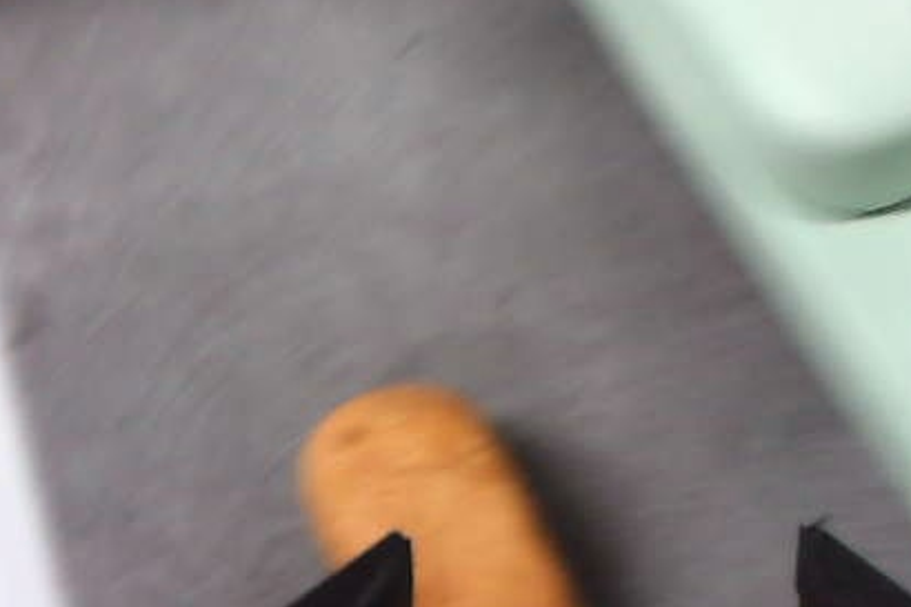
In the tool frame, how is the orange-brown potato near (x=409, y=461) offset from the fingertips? 4.7 cm to the left / 4.6 cm down / 10.8 cm forward.
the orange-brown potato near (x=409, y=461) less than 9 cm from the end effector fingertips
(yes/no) No.
